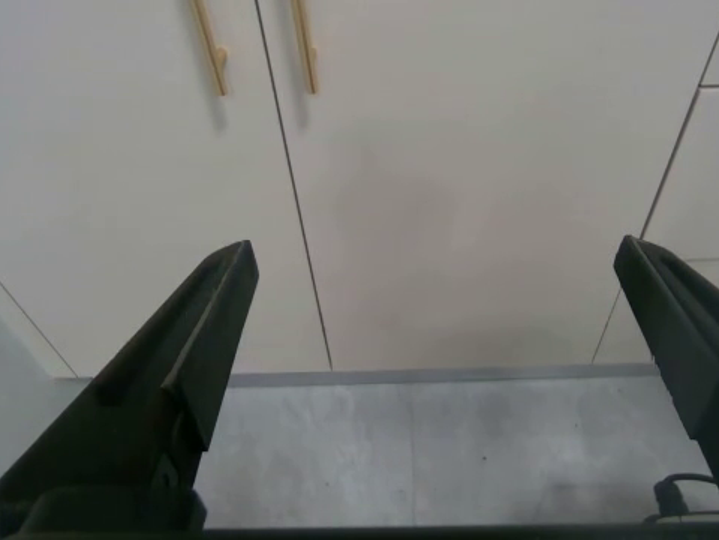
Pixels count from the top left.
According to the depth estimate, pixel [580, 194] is 20 inches from the camera.
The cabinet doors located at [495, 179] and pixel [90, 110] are 16 inches apart.
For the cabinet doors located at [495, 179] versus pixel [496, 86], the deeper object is the cabinet doors located at [495, 179].
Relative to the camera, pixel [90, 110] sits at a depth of 19 inches.
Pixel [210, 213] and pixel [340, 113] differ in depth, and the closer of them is pixel [340, 113].
